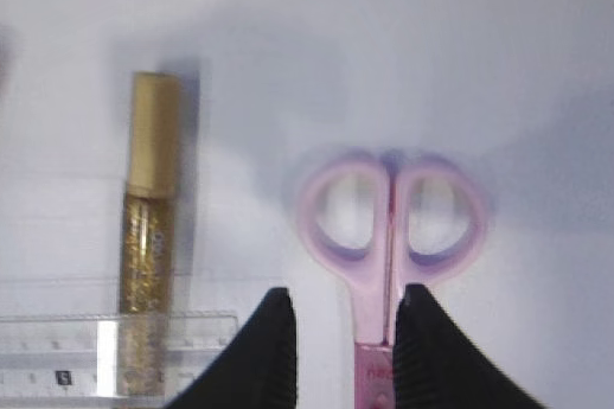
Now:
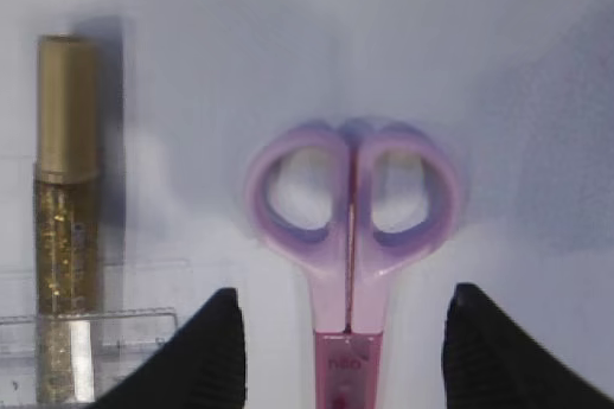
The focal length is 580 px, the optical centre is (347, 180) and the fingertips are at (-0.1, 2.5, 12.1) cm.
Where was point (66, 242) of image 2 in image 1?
[147, 249]
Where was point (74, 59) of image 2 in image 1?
[160, 93]
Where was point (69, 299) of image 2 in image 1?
[146, 300]
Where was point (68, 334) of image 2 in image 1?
[143, 332]
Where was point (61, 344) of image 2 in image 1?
[136, 341]
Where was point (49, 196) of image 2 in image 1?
[136, 208]
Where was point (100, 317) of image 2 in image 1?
[171, 317]
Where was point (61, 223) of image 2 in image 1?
[144, 232]
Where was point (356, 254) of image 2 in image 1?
[393, 272]
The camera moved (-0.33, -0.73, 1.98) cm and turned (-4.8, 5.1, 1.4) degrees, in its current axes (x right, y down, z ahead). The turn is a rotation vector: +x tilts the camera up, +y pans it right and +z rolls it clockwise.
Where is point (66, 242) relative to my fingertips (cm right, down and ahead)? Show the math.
Same point in image 1: (147, 249)
Lens distortion: small
With the camera's turn undone = (147, 249) rotated by (4.8, -5.1, -1.4) degrees = (90, 207)
Parallax in y = 207 - 242 = -35 px
Pixels from centre = 207 - 180 = 27 px
Depth = (focal length * move down - pixels from centre * move ahead) / parallax = (580 * (-0.73) - 27 * 1.98) / (-35) = (-423.4 - 53.46) / (-35) = -476.86 / (-35) = 13.6 cm
Right of the camera = (x - centre x) * depth / focal length = (66 - 347) * 13.6 / 580 = -6.6 cm
Down from the camera = (y - centre y) * depth / focal length = (242 - 180) * 13.6 / 580 = 1.5 cm
From the fingertips = (right, down, depth) - fingertips = (-6.6, 1.5, 13.6) - (-0.1, 2.5, 12.1) = (-6.5, -1.0, 1.5) cm
Between the fingers? no
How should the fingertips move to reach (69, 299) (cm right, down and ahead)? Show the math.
Same point in image 1: (146, 300)
Lens distortion: small
With the camera's turn undone = (146, 300) rotated by (4.8, -5.1, -1.4) degrees = (92, 259)
Parallax in y = 259 - 299 = -40 px
Pixels from centre = 259 - 180 = 79 px
Depth = (focal length * move down - pixels from centre * move ahead) / parallax = (580 * (-0.73) - 79 * 1.98) / (-40) = (-423.4 - 156.42) / (-40) = -579.82 / (-40) = 14.5 cm
Right of the camera = (x - centre x) * depth / focal length = (69 - 347) * 14.5 / 580 = -7.0 cm
Down from the camera = (y - centre y) * depth / focal length = (299 - 180) * 14.5 / 580 = 3.0 cm
From the fingertips = (right, down, depth) - fingertips = (-7.0, 3.0, 14.5) - (-0.1, 2.5, 12.1) = (-6.9, 0.5, 2.4) cm
Between the fingers? no
